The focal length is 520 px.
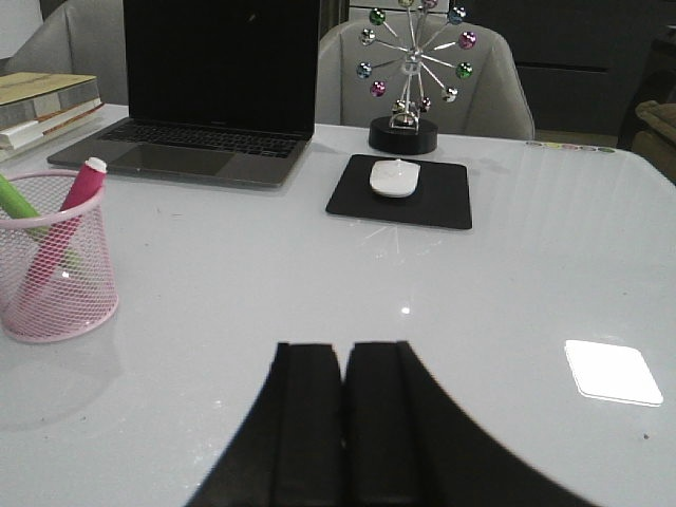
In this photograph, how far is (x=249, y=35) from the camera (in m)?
0.771

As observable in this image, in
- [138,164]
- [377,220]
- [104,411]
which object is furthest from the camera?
[138,164]

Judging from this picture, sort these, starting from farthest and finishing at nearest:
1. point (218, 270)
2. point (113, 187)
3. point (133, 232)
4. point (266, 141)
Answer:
point (266, 141) > point (113, 187) > point (133, 232) > point (218, 270)

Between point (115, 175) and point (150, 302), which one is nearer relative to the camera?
point (150, 302)

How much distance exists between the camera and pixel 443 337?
400 mm

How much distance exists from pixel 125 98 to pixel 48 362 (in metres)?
0.984

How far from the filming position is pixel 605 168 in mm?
756

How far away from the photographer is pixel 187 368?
14.12 inches

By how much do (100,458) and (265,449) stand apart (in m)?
0.261

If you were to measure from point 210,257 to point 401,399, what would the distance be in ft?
1.352

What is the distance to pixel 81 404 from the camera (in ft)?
1.074

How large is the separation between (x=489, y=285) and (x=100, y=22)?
1.086 metres

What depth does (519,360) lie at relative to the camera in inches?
14.99

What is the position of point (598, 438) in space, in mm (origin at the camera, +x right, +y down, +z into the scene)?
(161, 121, 321)

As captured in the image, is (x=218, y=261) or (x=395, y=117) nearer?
(x=218, y=261)

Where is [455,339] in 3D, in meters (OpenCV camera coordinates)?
(0.092, 0.075, 0.398)

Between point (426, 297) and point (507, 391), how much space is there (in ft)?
0.373

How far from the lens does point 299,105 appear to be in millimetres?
795

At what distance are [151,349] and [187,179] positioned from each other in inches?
12.44

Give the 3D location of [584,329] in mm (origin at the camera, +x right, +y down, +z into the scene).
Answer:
(199, 70, 418)

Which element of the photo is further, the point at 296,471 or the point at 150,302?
the point at 150,302

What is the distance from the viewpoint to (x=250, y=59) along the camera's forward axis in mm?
783

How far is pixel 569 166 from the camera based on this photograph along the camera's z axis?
0.758m
